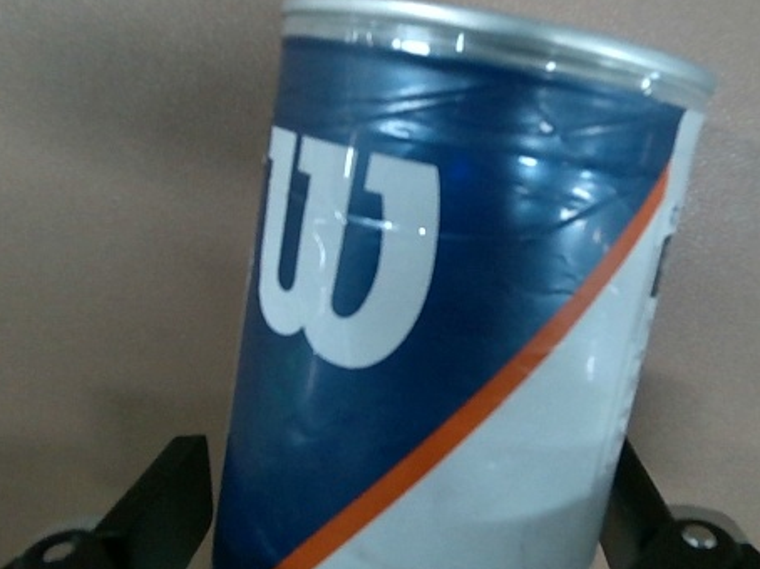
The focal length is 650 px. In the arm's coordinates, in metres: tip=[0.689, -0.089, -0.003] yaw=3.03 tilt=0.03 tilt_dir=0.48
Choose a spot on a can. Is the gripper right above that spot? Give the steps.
Can: pixel (476, 179)
Spot straight below the gripper: (402, 440)
Offset right in the picture: about 0.017 m
Offset up in the picture: about 0.073 m
Picture right, in the arm's axes = (cos(yaw), sin(yaw)) = (cos(3.03), sin(3.03)) = (-0.994, 0.111)
Picture up, in the arm's axes = (-sin(yaw), cos(yaw)) = (-0.111, -0.994)
Move = offset right * picture right + offset up * picture up = 0.017 * (-0.994, 0.111) + 0.073 * (-0.111, -0.994) = (-0.025, -0.071) m
New position = tip + move = (0.689, -0.089) + (-0.025, -0.071) = (0.664, -0.160) m
Length of the move = sqrt((-0.025)^2 + (-0.071)^2) = 0.075 m
Lined up (within 0.02 m)? 0.075 >= 0.02, so no
